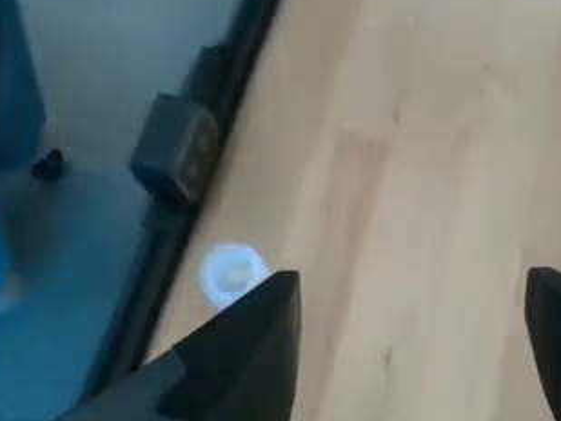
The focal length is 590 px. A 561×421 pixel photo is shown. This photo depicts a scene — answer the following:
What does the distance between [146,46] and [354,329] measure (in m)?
1.086

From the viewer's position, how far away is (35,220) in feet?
3.921

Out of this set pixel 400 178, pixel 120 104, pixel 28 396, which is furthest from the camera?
pixel 120 104

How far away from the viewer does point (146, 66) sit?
1272 millimetres

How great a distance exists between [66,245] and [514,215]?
99.3cm

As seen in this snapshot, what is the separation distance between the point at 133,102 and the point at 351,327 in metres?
1.017

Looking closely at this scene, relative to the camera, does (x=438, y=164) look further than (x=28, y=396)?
No

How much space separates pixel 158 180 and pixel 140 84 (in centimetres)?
100.0

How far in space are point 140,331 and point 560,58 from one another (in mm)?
319

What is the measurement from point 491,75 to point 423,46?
0.161 feet

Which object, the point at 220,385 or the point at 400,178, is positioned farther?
the point at 400,178

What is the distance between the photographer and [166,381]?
0.068 m

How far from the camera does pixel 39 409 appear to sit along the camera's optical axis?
111.2 cm

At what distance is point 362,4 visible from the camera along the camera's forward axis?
399 millimetres

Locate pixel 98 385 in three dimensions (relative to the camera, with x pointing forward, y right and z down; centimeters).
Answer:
(33.2, -9.5, 9.3)

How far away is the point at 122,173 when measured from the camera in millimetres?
1211

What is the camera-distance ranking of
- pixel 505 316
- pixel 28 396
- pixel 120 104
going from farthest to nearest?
pixel 120 104 → pixel 28 396 → pixel 505 316

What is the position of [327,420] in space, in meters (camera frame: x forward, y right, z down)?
(0.322, 0.026, 0.113)

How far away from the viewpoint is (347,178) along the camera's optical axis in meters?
0.362

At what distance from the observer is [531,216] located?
34.9cm

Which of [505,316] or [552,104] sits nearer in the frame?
[505,316]

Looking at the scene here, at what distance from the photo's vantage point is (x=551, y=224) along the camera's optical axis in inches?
13.63

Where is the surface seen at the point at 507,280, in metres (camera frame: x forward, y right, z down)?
(0.338, 0.135, 0.042)
